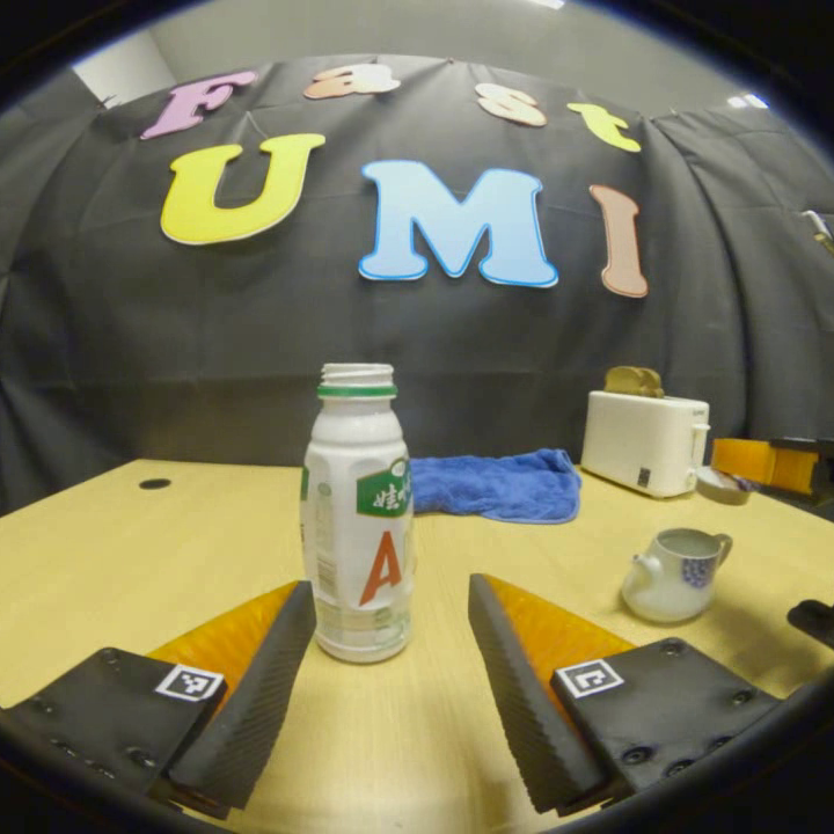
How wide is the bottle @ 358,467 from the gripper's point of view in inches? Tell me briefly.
2.3 inches, roughly.
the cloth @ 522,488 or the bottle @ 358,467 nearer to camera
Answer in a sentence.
That's the bottle.
